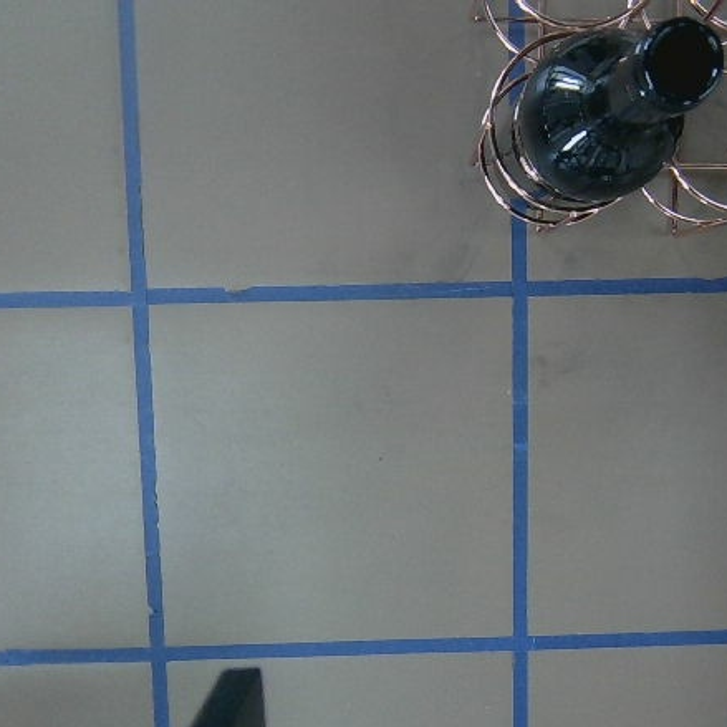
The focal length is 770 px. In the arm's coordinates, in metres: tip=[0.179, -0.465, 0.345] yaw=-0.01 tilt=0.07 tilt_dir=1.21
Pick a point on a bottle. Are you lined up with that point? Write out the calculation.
Bottle: pixel (603, 106)
Spot straight below the gripper: (442, 462)
Error right in the picture ≈ 0.059 m
Error up in the picture ≈ 0.164 m
Picture right, in the arm's axes = (cos(yaw), sin(yaw)) = (cos(-0.01), sin(-0.01)) = (1.000, -0.010)
Picture up, in the arm's axes = (-sin(yaw), cos(yaw)) = (0.010, 1.000)
Move = error right × picture right + error up × picture up = 0.059 × (1.000, -0.010) + 0.164 × (0.010, 1.000) = (0.061, 0.163) m
Goal = tip + move = (0.179, -0.465) + (0.061, 0.163) = (0.240, -0.302) m
Distance to move = √(0.061² + 0.163²) = 0.174 m
Lined up (within 0.02 m)? 0.174 ≥ 0.02, so no
